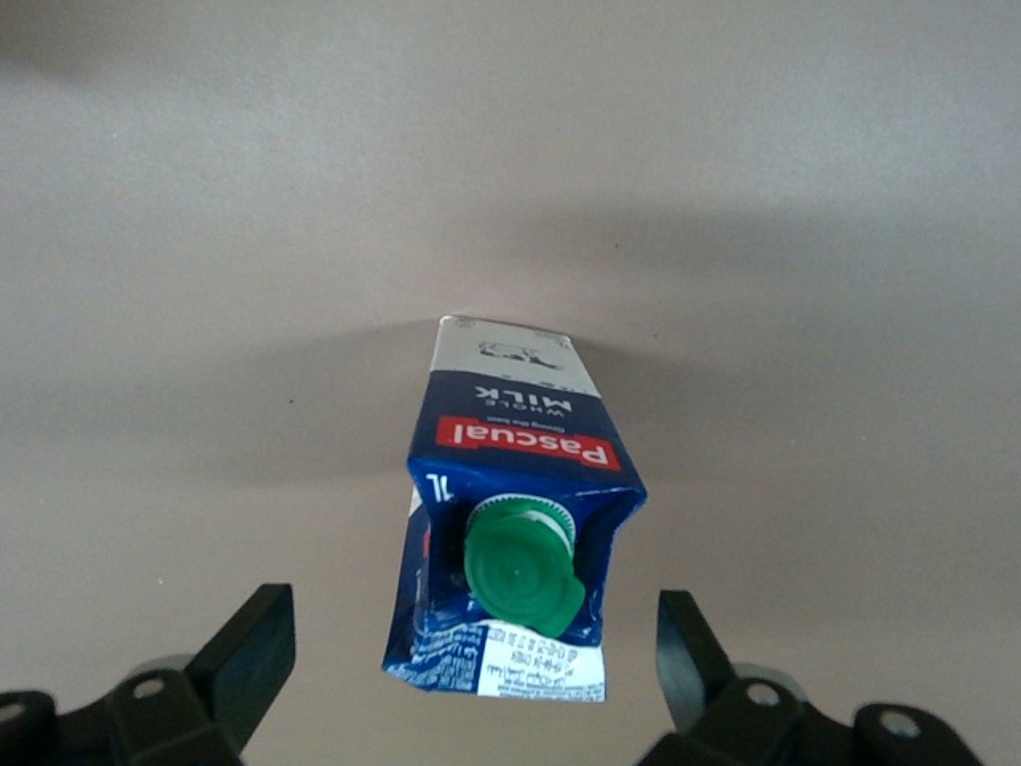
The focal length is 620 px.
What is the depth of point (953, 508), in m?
0.413
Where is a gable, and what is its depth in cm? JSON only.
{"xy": [473, 671], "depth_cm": 18.0}
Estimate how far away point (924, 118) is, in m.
0.332
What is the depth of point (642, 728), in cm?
46.1
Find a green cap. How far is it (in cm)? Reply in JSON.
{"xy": [520, 560], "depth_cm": 16.5}
